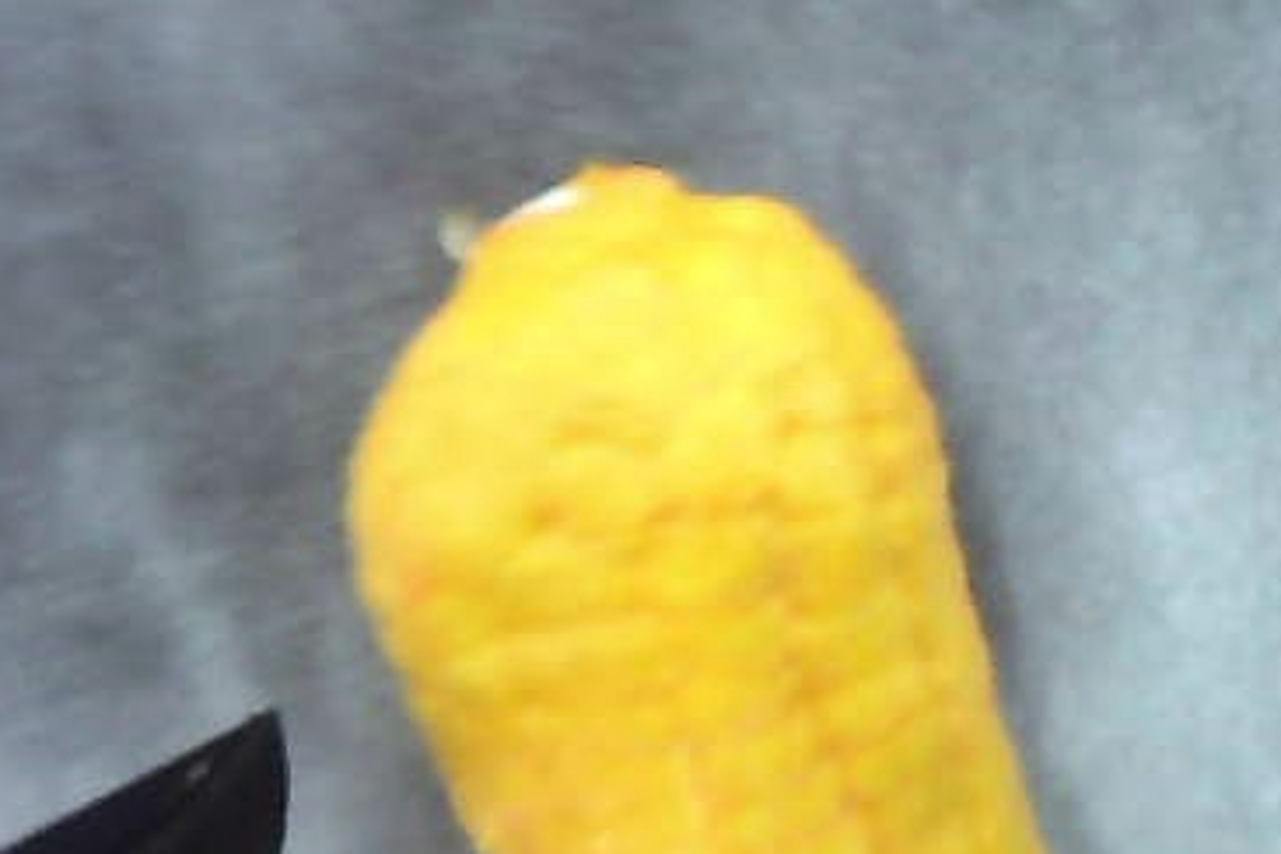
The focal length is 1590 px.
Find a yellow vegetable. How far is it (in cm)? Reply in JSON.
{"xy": [666, 593], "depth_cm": 11.1}
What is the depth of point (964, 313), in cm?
14.9
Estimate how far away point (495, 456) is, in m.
0.113
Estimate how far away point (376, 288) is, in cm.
14.7
